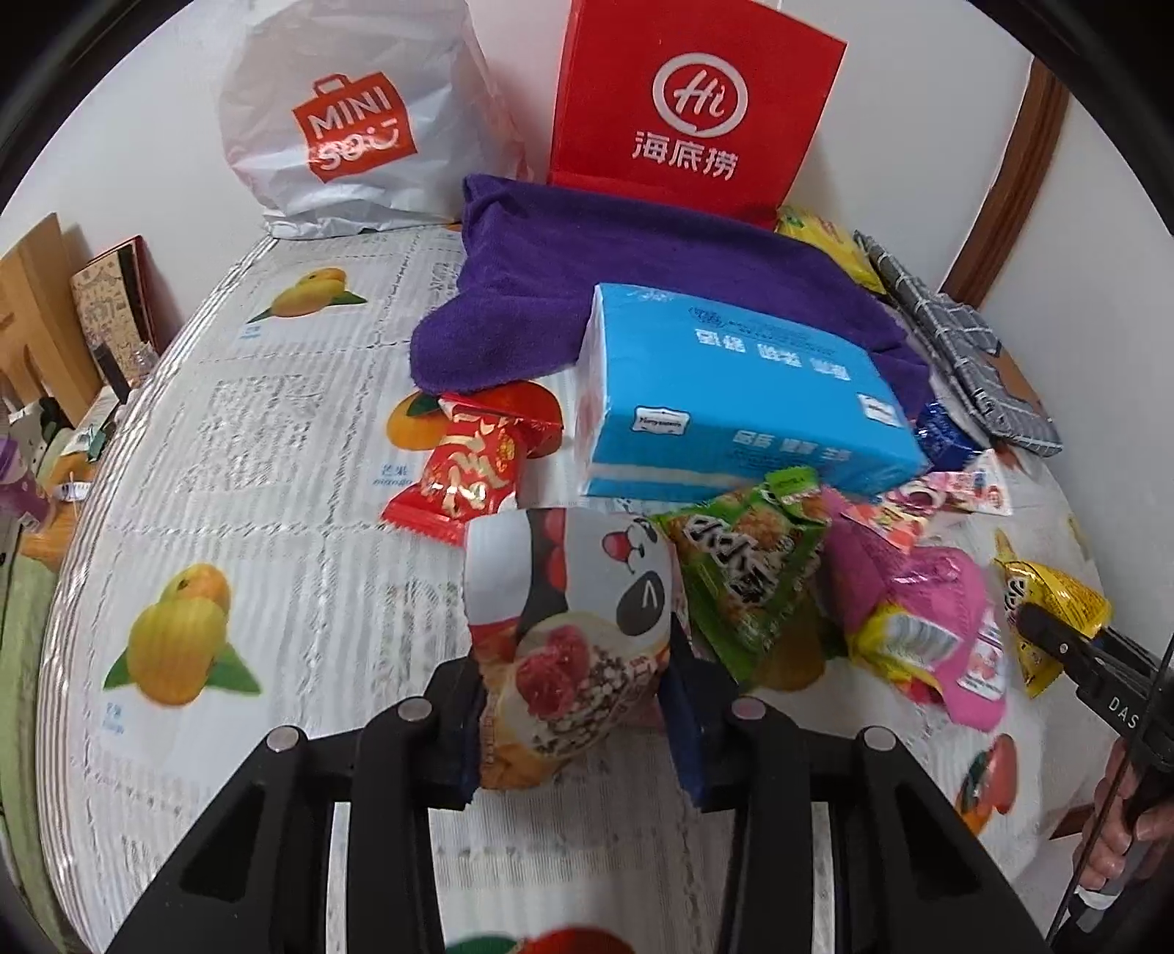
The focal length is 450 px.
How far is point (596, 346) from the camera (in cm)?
17.3
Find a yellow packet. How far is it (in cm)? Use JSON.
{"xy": [797, 223], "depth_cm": 37.7}
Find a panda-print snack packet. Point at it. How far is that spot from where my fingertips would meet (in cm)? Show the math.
Where the fingertips would meet: at (579, 627), depth ≈ 13.1 cm
Panda-print snack packet: at (569, 591), depth ≈ 8.5 cm
Forward = object depth − fingertip depth = 8.5 − 13.1 = -4.6 cm
Right of the fingertips ≈ -0.2 cm
Down from the fingertips ≈ -1.9 cm
Straight-line distance = √(forward² + right² + down²) = √((-4.6)² + (-0.2)² + (-1.9)²) = 5.0 cm
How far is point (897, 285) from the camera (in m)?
0.38
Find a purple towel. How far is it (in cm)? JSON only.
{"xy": [540, 246], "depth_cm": 28.0}
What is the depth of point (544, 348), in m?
0.21
